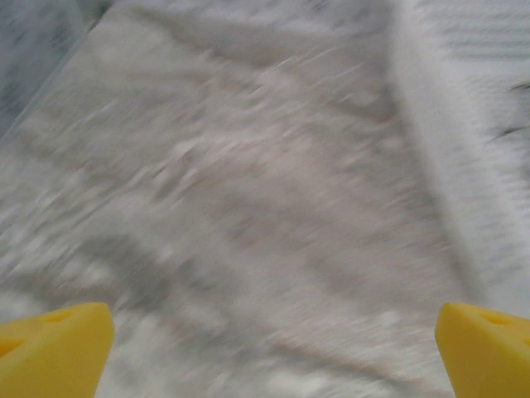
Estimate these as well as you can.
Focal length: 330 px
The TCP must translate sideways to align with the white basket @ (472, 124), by 12.6cm right.
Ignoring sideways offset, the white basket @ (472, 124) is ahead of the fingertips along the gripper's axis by 13.8cm.
